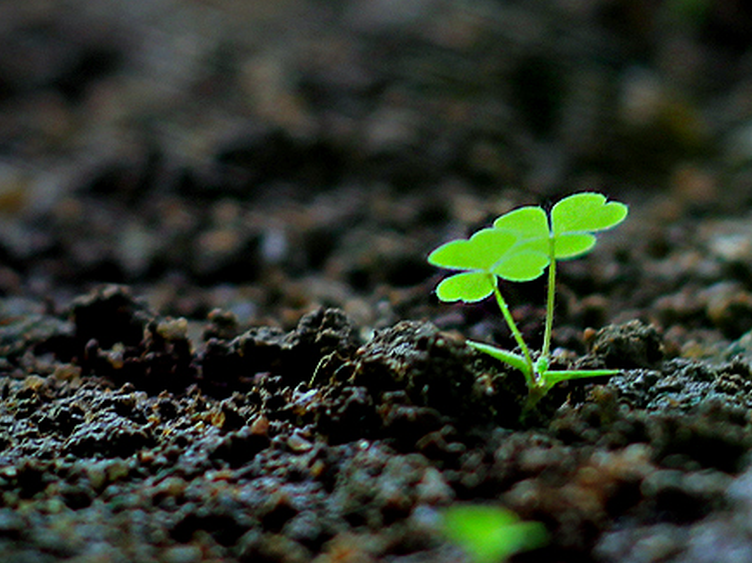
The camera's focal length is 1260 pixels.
Prompt: Check whether the surface at (392, 383) lies at a greater depth than the surface at (311, 276). Reply YES or NO.
Response: NO.

Prompt: What's the 3D distance the sprout seen at (525, 262) to the plant stem seen at (550, 304)? I need it in centimeters. Answer in a sentence.
Response: The distance is about 0.7 centimetres.

Prompt: What is the direct line distance between the surface at (311, 276) and the surface at (392, 383)? I need it in centimeters. Answer in a sentence.
Response: I'd say 5.7 centimetres.

